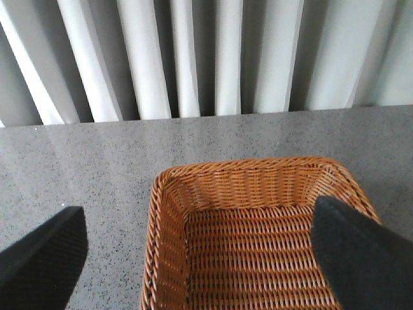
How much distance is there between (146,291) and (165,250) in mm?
52

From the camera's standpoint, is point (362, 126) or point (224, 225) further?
point (362, 126)

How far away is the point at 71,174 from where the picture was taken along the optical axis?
0.502m

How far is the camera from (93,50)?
51.8cm

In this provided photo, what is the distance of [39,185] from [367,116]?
22.94 inches

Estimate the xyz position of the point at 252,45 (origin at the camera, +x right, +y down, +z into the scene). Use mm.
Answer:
(80, -164, 552)

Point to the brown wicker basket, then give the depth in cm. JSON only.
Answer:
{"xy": [169, 214], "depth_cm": 38.5}

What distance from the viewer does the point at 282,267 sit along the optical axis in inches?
14.09

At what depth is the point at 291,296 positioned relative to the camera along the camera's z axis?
333 mm

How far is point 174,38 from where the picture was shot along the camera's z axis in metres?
0.534

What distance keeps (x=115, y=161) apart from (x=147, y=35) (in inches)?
8.41

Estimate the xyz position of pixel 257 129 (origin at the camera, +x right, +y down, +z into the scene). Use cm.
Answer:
(9.3, -2.1, 57.8)

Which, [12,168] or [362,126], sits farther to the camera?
[362,126]

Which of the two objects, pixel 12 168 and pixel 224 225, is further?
pixel 12 168

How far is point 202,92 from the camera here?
1.991 feet

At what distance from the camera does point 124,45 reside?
562 millimetres

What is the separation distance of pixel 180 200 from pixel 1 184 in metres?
0.291

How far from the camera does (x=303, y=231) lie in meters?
0.390
